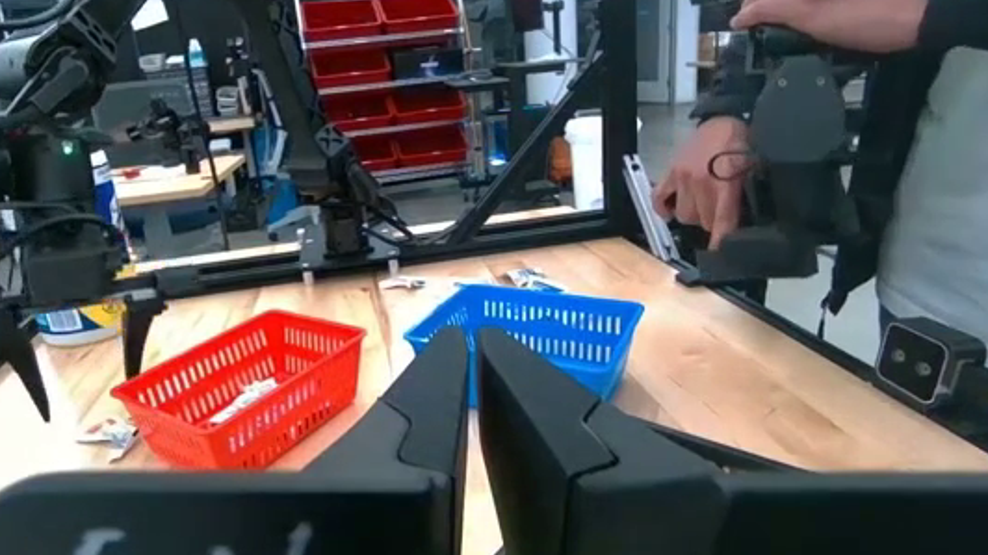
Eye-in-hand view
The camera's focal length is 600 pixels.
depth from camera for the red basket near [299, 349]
50.3 centimetres

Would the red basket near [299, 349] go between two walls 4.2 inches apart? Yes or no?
no

